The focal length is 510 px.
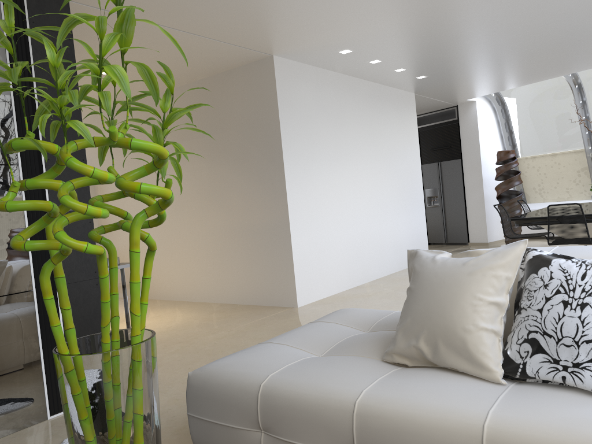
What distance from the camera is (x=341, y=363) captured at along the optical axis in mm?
2192

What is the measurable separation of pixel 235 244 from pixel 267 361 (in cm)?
416

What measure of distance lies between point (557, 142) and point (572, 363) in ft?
32.2

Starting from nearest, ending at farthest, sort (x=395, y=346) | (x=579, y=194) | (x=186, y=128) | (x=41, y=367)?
(x=186, y=128) < (x=395, y=346) < (x=41, y=367) < (x=579, y=194)

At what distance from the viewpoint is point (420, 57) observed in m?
6.54

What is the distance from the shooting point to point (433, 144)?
1111cm

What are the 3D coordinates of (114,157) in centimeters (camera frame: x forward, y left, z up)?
(784, 277, 99)

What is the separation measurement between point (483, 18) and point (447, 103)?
503 centimetres

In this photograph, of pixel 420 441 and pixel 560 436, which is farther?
pixel 420 441

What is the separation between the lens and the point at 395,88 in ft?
27.1

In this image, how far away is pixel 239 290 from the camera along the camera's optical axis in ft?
21.2

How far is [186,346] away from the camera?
4.65 metres

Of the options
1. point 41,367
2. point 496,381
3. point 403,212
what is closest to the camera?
point 496,381

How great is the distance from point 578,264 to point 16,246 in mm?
1773

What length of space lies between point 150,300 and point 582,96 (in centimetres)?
849

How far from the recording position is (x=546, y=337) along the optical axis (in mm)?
1758

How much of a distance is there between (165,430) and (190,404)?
63 centimetres

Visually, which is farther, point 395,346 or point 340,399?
point 395,346

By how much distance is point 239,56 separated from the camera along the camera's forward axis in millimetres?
5745

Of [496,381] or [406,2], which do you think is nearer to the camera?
[496,381]

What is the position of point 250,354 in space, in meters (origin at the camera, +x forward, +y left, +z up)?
(2.45, 0.22, -0.63)

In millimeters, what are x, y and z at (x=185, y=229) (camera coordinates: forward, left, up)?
(6994, 1510, -106)

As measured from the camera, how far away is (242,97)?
6163 mm
